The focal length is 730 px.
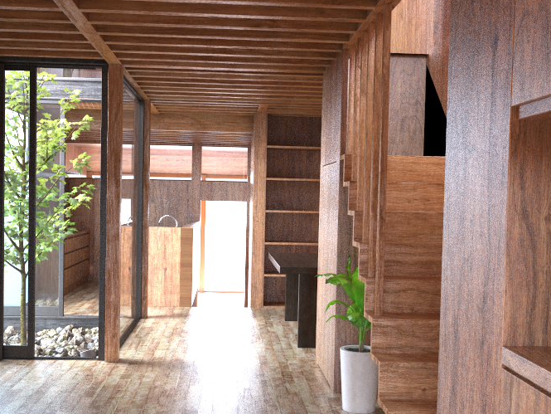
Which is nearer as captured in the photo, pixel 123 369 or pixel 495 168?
pixel 495 168

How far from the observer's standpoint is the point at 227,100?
300 inches

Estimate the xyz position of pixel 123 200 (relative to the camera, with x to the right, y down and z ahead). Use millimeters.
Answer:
(-1334, -57, 6422)

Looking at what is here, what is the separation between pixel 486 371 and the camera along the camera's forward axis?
6.83ft

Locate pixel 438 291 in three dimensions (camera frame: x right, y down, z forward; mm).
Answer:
(872, 452, 3922)

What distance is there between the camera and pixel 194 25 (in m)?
4.31

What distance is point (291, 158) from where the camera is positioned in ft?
29.7

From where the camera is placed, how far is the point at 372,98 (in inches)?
164

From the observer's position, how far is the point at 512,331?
198 cm

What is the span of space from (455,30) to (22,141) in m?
4.09

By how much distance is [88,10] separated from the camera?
4016mm

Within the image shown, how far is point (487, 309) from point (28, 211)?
4.38m

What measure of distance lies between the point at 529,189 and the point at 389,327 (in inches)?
72.6

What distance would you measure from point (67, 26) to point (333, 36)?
1.65 m

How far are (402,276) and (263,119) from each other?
4874 mm

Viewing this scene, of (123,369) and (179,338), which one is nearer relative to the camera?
(123,369)

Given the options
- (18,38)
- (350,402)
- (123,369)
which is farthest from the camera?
(123,369)

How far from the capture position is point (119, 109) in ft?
18.5

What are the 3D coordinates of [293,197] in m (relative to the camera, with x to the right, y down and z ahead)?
(0.22, -0.11, 9.06)

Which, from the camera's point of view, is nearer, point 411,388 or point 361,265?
point 411,388

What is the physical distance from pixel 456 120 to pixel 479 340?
728mm

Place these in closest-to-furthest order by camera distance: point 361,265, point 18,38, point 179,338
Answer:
point 361,265 → point 18,38 → point 179,338

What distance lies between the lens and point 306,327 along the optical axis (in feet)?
21.0
